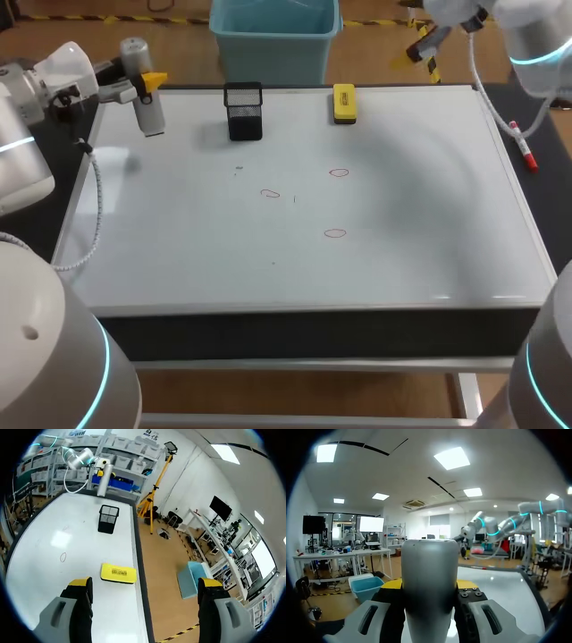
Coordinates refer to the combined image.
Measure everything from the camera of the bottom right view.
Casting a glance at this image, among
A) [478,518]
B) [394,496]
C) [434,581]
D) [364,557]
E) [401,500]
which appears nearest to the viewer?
[434,581]

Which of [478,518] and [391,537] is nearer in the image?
[478,518]

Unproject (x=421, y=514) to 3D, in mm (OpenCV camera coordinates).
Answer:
(-639, -1614, 5823)

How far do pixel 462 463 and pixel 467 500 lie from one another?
2.36 m

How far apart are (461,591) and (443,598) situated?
18mm

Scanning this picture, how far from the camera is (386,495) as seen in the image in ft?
10.09

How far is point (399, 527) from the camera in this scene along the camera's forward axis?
4.91 meters

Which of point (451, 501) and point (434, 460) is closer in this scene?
point (434, 460)

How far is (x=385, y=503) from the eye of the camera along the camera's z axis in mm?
4070

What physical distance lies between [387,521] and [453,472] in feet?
13.22

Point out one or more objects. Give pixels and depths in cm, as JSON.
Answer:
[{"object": "silver probe", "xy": [429, 568], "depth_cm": 6.7}]

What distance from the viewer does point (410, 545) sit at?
0.242 feet

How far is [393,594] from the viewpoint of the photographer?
6.9 cm

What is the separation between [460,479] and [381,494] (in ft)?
9.12

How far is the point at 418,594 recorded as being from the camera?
6.9cm

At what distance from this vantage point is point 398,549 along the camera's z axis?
14.606 ft

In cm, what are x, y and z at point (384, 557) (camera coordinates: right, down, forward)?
(-211.9, 85.8, 391.6)
